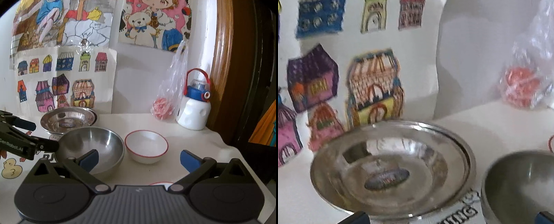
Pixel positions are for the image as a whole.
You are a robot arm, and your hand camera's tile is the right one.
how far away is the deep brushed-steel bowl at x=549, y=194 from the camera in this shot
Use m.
0.202 m
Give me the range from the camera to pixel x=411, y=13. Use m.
0.315 m
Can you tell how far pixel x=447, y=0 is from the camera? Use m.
0.339 m
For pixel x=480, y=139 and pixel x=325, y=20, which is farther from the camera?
pixel x=480, y=139
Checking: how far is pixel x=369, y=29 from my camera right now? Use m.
0.290 m
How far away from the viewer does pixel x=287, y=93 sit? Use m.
0.250 m
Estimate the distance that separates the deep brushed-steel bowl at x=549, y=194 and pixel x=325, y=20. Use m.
0.284 m
